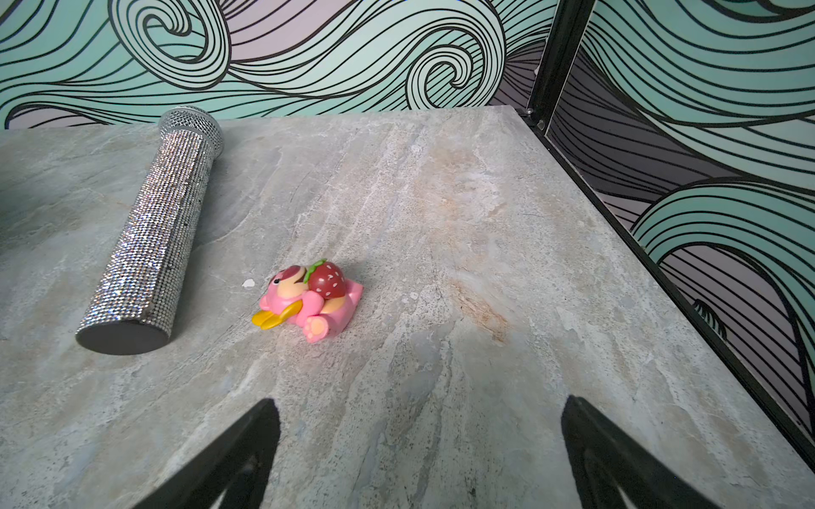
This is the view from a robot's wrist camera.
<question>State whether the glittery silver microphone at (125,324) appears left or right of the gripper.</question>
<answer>Left.</answer>
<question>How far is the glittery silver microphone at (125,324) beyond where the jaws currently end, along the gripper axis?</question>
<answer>6.5 centimetres.</answer>
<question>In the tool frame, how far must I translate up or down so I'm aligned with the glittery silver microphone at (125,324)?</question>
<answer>Down 2.0 centimetres.</answer>
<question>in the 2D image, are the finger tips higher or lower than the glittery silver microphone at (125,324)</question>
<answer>Lower.</answer>
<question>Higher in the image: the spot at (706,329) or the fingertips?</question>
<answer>The spot at (706,329).</answer>
